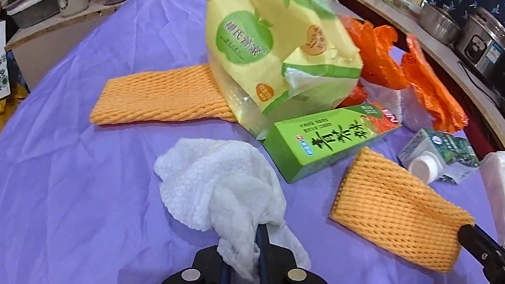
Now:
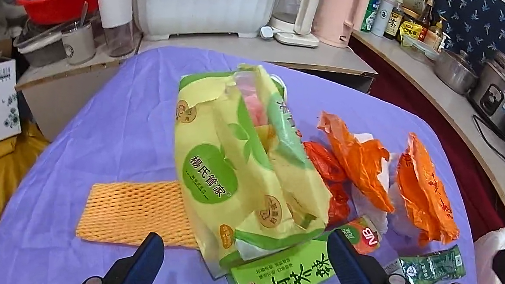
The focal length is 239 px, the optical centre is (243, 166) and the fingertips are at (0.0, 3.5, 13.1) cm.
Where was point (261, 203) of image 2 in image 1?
[304, 39]
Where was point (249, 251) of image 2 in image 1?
[302, 78]
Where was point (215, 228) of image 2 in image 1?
[251, 89]
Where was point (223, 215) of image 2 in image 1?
[260, 73]
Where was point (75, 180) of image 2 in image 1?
[84, 86]
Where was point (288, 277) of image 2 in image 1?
[330, 133]
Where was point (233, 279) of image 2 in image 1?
[278, 134]
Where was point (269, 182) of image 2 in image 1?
[312, 16]
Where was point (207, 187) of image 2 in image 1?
[242, 48]
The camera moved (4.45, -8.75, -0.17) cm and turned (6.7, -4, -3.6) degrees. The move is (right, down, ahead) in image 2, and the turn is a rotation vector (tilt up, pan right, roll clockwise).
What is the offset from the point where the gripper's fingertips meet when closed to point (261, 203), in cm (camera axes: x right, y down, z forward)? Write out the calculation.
Match in image 1: (304, 39)
Lens distortion: too large to triangulate
Estimated depth: about 14.0 cm
Right of the camera = (x - centre x) * depth / focal length = (261 - 243) * 14.0 / 239 = 1.1 cm
Down from the camera = (y - centre y) * depth / focal length = (203 - 166) * 14.0 / 239 = 2.2 cm
Offset = (right, down, depth) - fingertips = (1.1, 2.2, 14.0) - (0.0, 3.5, 13.1) = (1.1, -1.3, 0.9) cm
Between the fingers? maybe
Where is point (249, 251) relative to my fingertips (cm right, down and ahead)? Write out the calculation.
Match in image 1: (302, 78)
Lens distortion: small
Corrected for the turn = (302, 78) rotated by (-6.7, 4, 3.6) degrees = (322, 111)
Parallax in y = 111 - 251 = -140 px
Pixels from centre = 111 - 166 = -55 px
Depth = (focal length * move down - pixels from centre * move ahead) / parallax = (239 * (-8.75) - (-55) * (-0.17)) / (-140) = (-2091.25 - 9.35) / (-140) = -2100.6 / (-140) = 15.0 cm
Right of the camera: about 0.4 cm
Down from the camera: about 5.6 cm
Offset = (right, down, depth) - fingertips = (0.4, 5.6, 15.0) - (0.0, 3.5, 13.1) = (0.4, 2.1, 1.9) cm
Between the fingers? no
